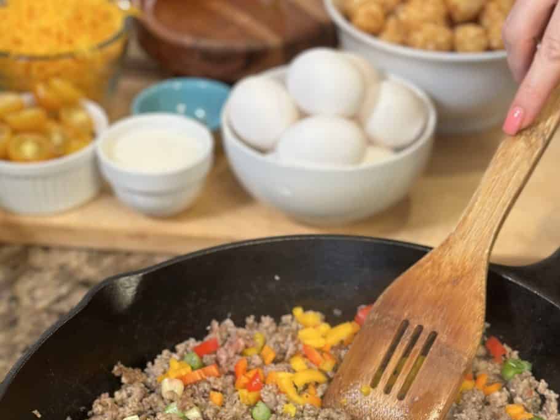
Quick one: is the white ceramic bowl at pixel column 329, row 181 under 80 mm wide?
no
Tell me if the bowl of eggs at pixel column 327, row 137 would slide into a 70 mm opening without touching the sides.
no
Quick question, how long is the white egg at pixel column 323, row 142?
57 mm
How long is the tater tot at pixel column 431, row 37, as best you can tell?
31 mm
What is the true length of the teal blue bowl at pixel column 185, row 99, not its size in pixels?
68 mm
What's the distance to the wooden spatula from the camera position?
679 mm
